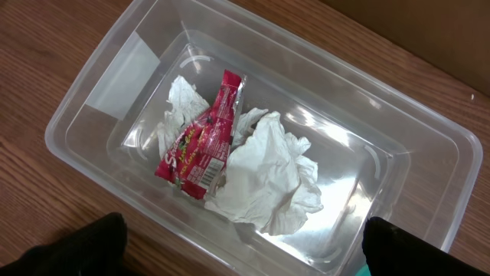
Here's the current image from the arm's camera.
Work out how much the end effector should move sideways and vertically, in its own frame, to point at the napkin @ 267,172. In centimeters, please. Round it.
To center the napkin @ 267,172 on the tool axis, the gripper moves 2 cm right and 8 cm down.
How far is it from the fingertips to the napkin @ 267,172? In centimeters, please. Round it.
Something like 17 cm.
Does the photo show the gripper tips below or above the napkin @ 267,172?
In the photo, the gripper tips are below the napkin @ 267,172.
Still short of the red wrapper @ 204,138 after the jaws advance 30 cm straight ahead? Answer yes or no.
no
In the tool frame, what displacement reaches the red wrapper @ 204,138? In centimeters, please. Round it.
Move the gripper 4 cm left, 4 cm down and 17 cm forward.
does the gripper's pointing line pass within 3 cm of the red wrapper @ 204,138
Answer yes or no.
no
